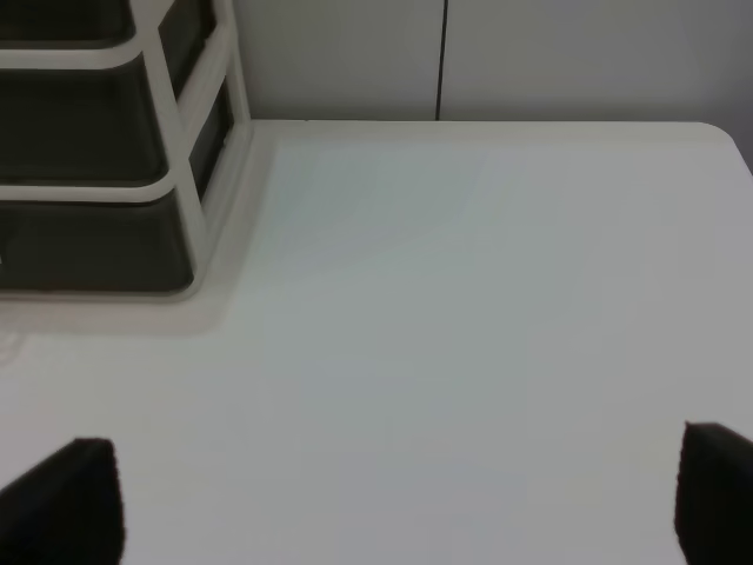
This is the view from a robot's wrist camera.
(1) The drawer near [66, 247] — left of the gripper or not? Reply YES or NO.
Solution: YES
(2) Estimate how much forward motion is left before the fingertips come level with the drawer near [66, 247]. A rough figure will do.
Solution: around 35 cm
